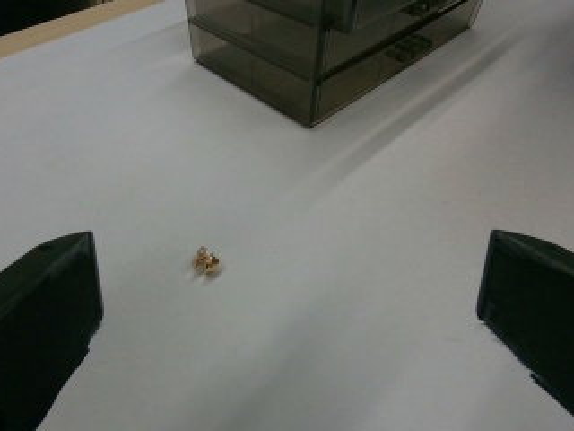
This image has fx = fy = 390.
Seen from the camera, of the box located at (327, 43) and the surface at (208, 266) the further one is the box located at (327, 43).
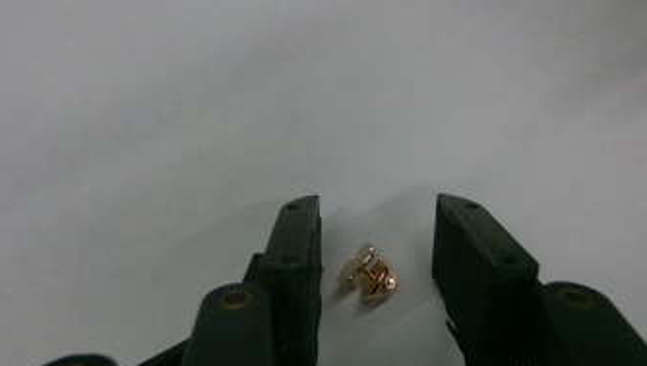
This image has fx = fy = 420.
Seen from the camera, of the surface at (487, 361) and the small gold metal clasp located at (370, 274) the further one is the small gold metal clasp located at (370, 274).
